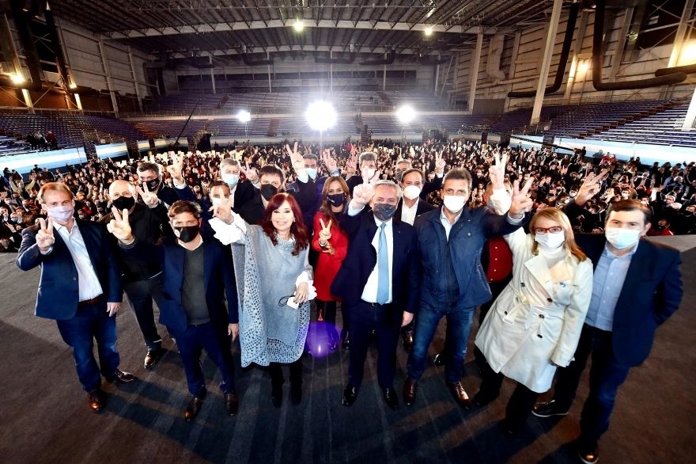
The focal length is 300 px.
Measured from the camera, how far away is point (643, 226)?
6.07 feet

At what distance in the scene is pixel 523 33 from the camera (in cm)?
2539

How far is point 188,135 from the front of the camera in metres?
27.1

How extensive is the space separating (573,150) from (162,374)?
55.7 feet

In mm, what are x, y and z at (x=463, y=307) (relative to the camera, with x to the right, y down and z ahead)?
(943, 615, 2408)

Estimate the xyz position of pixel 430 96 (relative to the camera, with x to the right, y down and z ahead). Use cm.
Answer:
(1013, -1653, 3628)

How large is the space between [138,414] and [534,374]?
3258mm

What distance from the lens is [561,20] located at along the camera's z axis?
21844 millimetres

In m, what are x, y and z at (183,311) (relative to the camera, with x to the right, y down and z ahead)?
(-1.26, 0.61, 2.27)

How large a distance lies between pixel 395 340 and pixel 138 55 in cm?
4084

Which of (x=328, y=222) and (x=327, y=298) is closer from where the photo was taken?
(x=328, y=222)

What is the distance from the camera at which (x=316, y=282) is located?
2943mm

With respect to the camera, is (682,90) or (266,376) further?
(682,90)

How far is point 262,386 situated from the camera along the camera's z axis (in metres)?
2.84

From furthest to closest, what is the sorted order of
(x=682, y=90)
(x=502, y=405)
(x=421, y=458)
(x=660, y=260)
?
(x=682, y=90)
(x=502, y=405)
(x=421, y=458)
(x=660, y=260)

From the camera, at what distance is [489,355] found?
2.46m

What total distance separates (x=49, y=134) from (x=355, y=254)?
21.0m

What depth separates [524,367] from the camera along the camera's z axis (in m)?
2.25

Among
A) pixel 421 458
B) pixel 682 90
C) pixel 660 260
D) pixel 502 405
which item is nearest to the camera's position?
pixel 660 260

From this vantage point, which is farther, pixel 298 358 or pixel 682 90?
pixel 682 90

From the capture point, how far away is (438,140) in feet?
81.7

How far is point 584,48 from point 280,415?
94.7 feet

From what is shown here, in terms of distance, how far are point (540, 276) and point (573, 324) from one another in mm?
394
